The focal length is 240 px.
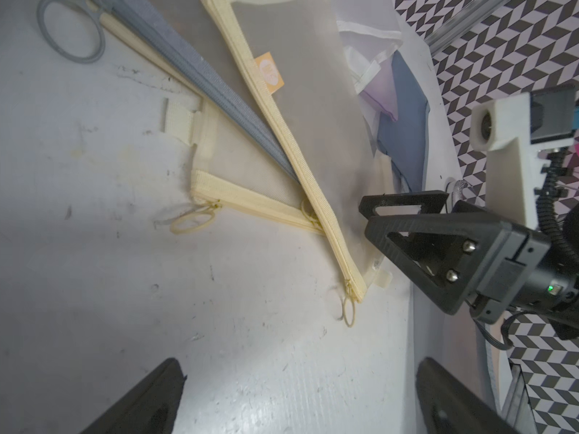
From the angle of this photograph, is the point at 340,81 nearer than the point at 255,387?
No

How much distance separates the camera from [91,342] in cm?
10.1

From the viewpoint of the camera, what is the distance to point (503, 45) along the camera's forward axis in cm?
54.8

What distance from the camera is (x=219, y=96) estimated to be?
0.506 ft

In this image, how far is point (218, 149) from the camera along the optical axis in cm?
16.3

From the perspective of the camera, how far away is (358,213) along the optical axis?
0.244m

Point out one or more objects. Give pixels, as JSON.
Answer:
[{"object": "yellow-trimmed mesh pencil pouch", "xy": [295, 94]}]

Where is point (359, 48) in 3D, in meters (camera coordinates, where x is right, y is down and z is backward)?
(0.068, -0.155, -0.249)

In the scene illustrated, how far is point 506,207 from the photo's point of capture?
0.572 feet

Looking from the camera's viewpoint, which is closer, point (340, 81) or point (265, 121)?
point (265, 121)

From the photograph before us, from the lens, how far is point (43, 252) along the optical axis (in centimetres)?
9.8

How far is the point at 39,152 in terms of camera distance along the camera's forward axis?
4.13 inches

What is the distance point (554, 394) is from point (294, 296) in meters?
0.689

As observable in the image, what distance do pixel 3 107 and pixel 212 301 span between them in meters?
0.126

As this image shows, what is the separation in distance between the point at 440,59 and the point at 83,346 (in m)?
0.824

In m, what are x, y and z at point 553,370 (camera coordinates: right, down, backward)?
(0.538, 0.294, -0.505)

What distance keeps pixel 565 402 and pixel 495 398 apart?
41.7 centimetres
